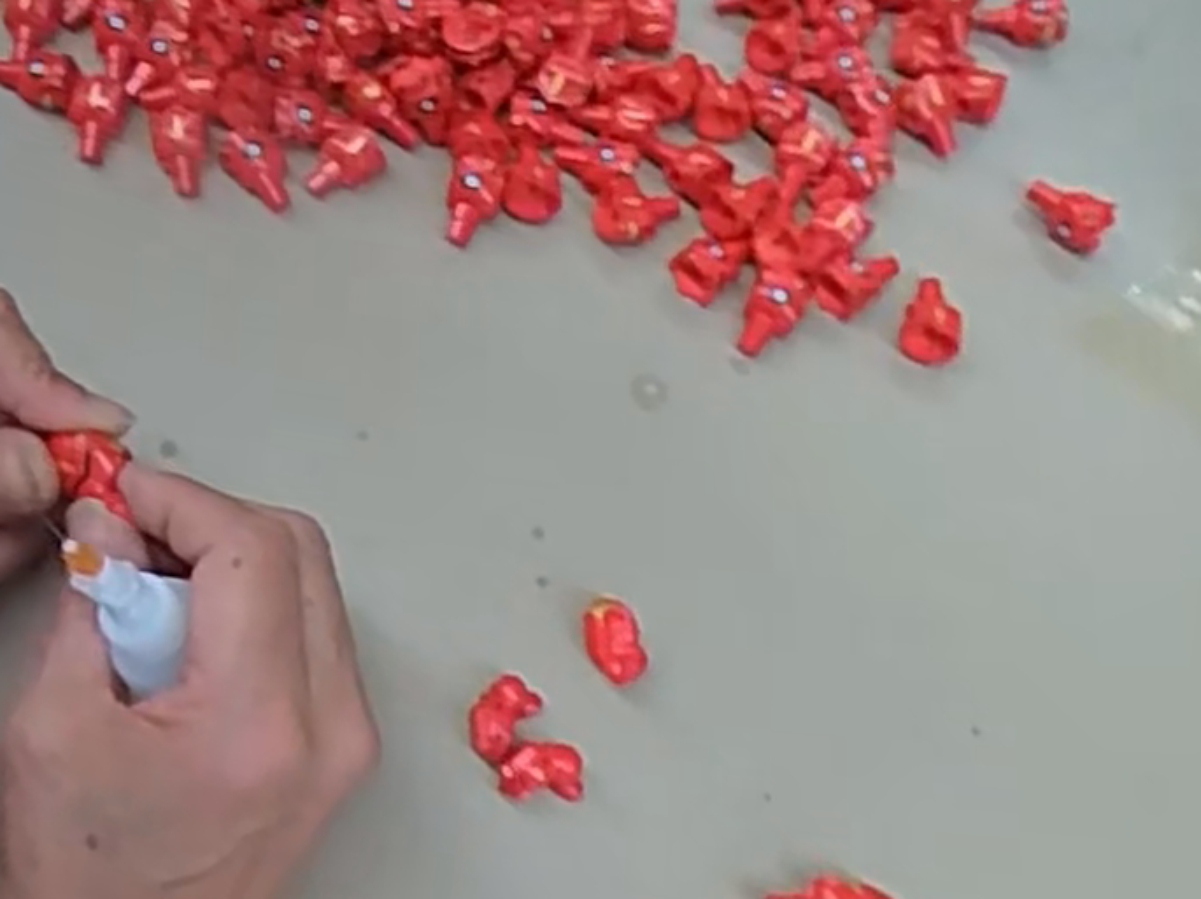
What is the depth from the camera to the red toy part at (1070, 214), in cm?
42.5
